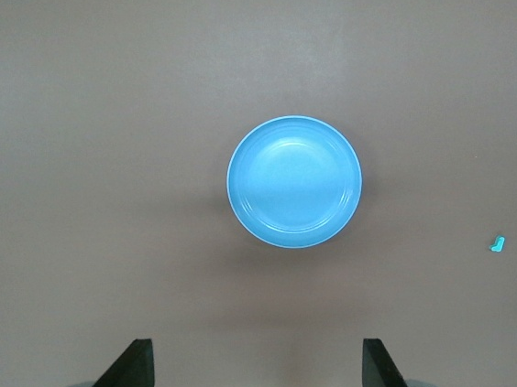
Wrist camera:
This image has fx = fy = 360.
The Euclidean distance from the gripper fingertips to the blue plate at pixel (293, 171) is 39.1 cm.
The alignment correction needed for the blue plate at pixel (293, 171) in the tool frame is 2.8 cm right and 9.1 cm up.
